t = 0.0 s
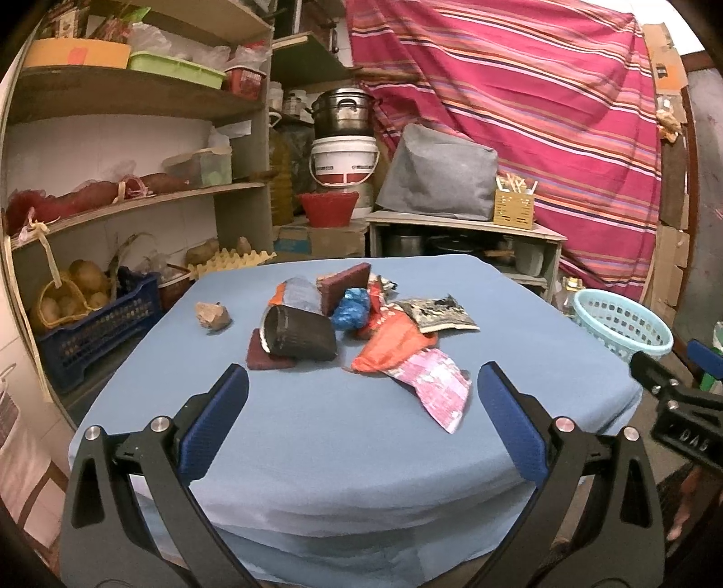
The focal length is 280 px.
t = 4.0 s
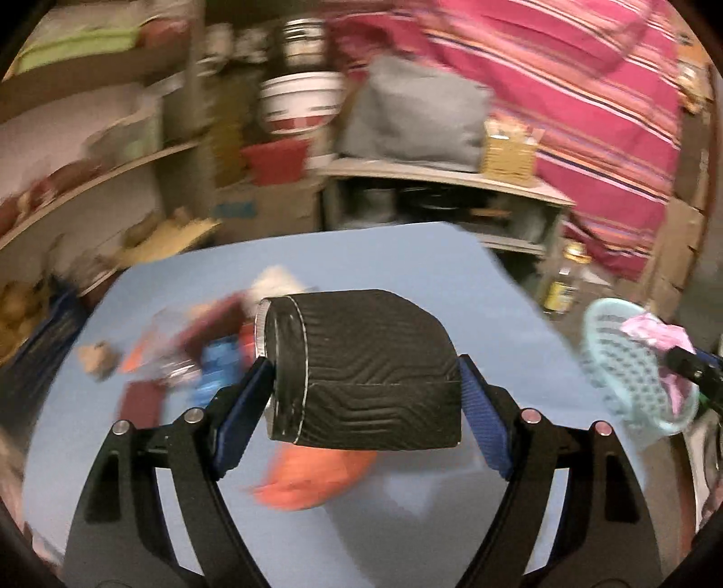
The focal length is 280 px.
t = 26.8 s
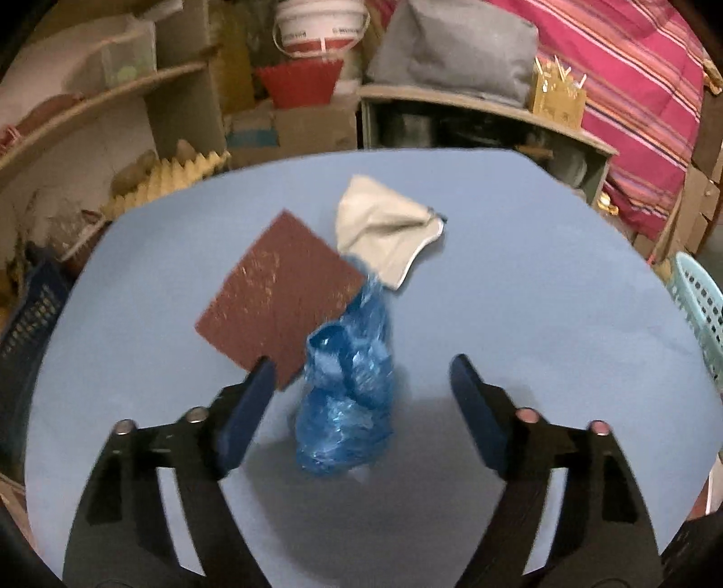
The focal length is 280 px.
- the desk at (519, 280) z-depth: 199 millimeters
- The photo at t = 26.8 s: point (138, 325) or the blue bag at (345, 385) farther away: point (138, 325)
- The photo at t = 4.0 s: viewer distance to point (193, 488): 41 millimeters
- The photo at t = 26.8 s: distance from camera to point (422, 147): 753 millimeters
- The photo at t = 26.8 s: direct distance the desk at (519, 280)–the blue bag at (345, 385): 170 millimeters
